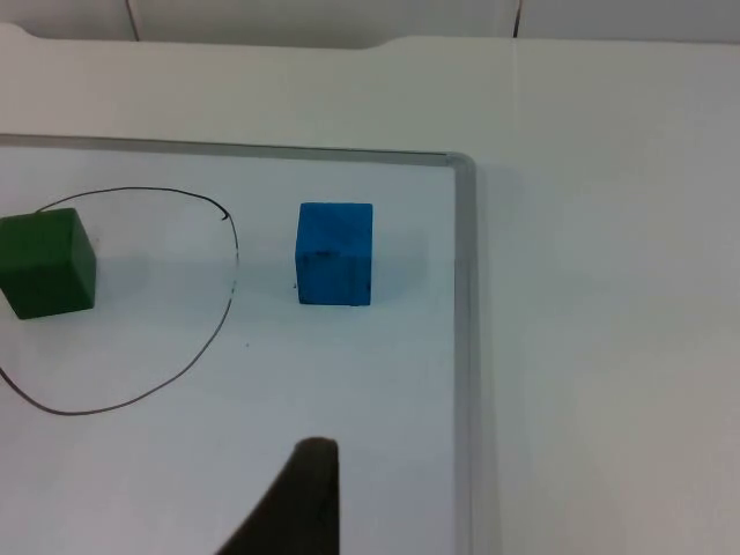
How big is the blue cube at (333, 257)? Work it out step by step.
Physical size: about 6.7 cm
Edge pixels: (332, 304), (335, 203)
Size in the image = sqrt((335 - 332)^2 + (304 - 203)^2) = 101 px
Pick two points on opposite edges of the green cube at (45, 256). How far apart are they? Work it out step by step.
Physical size: about 6.6 cm
Edge pixels: (39, 213), (54, 314)
Size in the image = sqrt((54 - 39)^2 + (314 - 213)^2) = 102 px
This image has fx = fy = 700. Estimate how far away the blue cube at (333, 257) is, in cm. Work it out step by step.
Depth = focal length * physical size / size in the image = 700 * 6.7 / 101 = 46.4 cm
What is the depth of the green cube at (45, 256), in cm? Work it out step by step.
Depth = focal length * physical size / size in the image = 700 * 6.6 / 102 = 45.3 cm
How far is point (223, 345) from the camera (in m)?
0.45
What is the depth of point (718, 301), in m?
0.48
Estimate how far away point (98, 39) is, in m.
0.77
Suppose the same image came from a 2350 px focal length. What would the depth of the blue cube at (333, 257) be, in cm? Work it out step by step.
Depth = focal length * physical size / size in the image = 2350 * 6.7 / 101 = 155.9 cm
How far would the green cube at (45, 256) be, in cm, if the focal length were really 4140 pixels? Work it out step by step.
Depth = focal length * physical size / size in the image = 4140 * 6.6 / 102 = 267.9 cm
